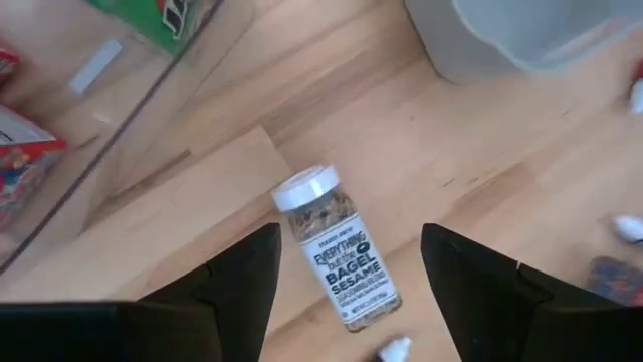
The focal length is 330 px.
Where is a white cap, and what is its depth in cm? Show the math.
Location: (304, 187)
Edge pixels: (275, 204), (335, 170)
Size in the image = sqrt((335 - 275)^2 + (204 - 170)^2) = 69 px
Physical size: about 4.3 cm
Depth = focal length * physical size / size in the image = 330 * 4.3 / 69 = 20.6 cm
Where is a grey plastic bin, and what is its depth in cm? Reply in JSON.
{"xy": [532, 34], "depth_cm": 24.4}
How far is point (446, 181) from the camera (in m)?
0.253
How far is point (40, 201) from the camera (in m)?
0.207
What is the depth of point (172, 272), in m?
0.228
